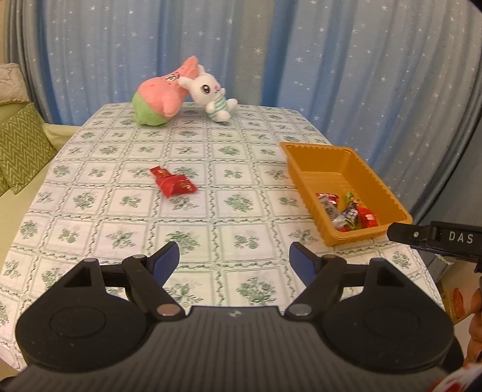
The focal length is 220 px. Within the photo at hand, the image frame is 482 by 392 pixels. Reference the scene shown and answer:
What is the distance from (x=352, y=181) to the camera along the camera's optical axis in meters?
0.497

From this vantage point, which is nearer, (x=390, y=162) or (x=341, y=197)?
(x=341, y=197)

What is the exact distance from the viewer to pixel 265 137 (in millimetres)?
620

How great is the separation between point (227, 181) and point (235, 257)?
0.178 meters

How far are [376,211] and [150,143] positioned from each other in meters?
0.556

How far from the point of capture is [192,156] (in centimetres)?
50.4

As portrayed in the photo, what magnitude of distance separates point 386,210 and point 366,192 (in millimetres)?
72

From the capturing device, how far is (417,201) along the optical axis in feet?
3.324

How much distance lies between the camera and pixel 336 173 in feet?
1.757

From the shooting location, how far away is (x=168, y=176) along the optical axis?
42.3 cm

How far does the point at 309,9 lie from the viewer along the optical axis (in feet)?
2.028

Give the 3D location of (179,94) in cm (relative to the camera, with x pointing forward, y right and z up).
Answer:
(58.1, -15.7, 27.0)

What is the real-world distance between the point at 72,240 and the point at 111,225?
0.249ft

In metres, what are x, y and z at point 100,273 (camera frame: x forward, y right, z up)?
(0.075, -0.054, -0.034)

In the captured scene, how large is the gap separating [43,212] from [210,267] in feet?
1.102

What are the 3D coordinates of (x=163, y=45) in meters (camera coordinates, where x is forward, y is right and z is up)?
(0.814, -0.315, 0.643)

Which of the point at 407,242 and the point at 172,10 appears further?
the point at 172,10

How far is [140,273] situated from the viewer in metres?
0.080

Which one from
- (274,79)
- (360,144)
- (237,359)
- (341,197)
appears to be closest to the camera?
(237,359)

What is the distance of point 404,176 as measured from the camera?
103.1 centimetres

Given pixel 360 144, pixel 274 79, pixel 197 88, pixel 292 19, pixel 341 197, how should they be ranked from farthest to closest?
pixel 360 144 → pixel 274 79 → pixel 292 19 → pixel 197 88 → pixel 341 197

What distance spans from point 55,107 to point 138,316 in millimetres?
1502

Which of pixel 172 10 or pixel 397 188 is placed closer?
pixel 172 10
